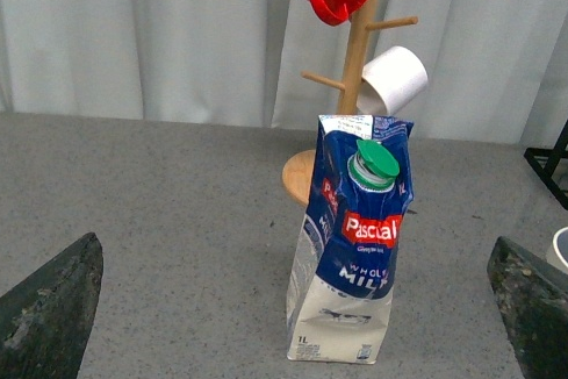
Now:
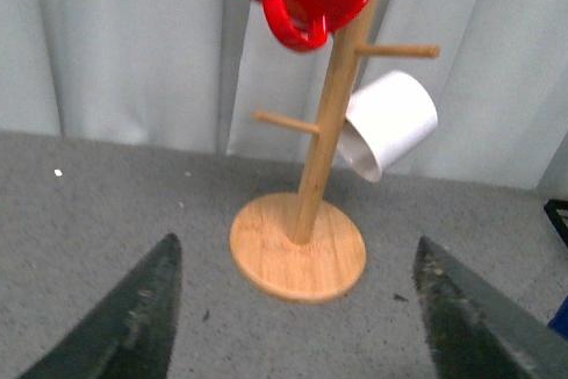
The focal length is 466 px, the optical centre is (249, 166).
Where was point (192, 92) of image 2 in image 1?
[245, 78]
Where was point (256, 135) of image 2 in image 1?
[294, 110]
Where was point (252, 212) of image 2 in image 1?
[297, 161]
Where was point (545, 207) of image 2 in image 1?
[524, 155]
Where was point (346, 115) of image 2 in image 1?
[363, 76]
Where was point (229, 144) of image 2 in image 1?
[273, 119]
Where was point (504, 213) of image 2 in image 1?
[492, 159]
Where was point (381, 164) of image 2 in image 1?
[390, 109]
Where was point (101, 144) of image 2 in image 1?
[175, 124]
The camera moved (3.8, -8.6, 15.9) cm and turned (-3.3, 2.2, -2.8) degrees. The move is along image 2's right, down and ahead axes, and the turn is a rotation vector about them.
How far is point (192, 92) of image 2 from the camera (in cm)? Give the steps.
Match in image 1: (245, 78)
Lens distortion: small
With the camera's turn undone = (245, 78) rotated by (3.3, -2.2, 2.8) degrees = (232, 49)
Parallax in y = 49 - 92 = -43 px
Pixels from centre = 49 - 166 = -117 px
Depth = (focal length * move down - pixels from centre * move ahead) / parallax = (466 * (-8.6) - (-117) * 15.9) / (-43) = (-4007.6 - (-1860.3)) / (-43) = -2147.3 / (-43) = 49.9 cm
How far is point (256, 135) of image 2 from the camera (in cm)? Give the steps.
Match in image 1: (294, 110)
Lens distortion: small
With the camera's turn undone = (294, 110) rotated by (3.3, -2.2, 2.8) degrees = (280, 85)
Parallax in y = 85 - 135 = -50 px
Pixels from centre = 85 - 166 = -81 px
Depth = (focal length * move down - pixels from centre * move ahead) / parallax = (466 * (-8.6) - (-81) * 15.9) / (-50) = (-4007.6 - (-1287.9)) / (-50) = -2719.7 / (-50) = 54.4 cm
